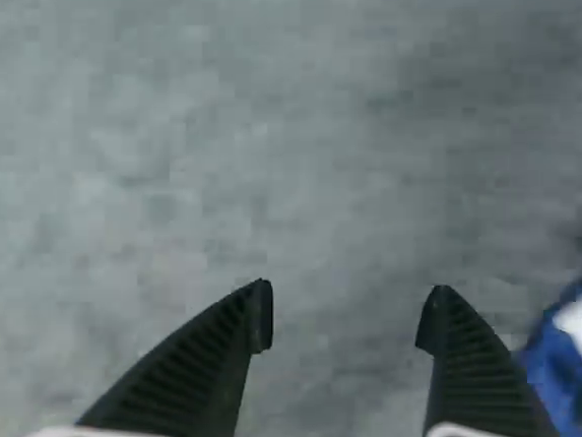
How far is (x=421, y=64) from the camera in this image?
191 mm

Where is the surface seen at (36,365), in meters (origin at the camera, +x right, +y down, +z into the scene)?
(-0.132, 0.076, 0.241)

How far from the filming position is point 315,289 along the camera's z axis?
8.85 inches

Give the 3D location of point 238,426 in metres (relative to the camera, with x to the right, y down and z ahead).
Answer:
(-0.029, 0.113, 0.253)

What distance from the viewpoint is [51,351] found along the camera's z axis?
0.781ft

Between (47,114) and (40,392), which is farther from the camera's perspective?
(40,392)

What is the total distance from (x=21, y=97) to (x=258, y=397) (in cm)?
18.2

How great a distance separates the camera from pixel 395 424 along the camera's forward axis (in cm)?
25.1

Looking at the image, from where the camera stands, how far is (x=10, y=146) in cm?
20.3

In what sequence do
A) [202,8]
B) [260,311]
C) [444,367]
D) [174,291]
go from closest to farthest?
[444,367] → [260,311] → [202,8] → [174,291]

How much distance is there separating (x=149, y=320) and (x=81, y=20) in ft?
0.454

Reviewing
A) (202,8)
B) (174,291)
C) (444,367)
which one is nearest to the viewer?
(444,367)

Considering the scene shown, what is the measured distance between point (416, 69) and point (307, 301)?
4.62 inches

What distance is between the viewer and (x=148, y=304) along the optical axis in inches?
8.99

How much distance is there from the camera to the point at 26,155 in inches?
8.05

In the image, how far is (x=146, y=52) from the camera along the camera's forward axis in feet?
0.620

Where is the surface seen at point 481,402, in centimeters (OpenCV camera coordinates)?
(3.5, 3.4, 8.4)

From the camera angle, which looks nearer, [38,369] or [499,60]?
[499,60]

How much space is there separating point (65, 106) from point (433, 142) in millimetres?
158

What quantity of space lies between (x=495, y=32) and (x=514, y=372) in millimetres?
147

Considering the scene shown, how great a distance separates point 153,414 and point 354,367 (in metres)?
0.172

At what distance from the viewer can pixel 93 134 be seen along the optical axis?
0.201 metres
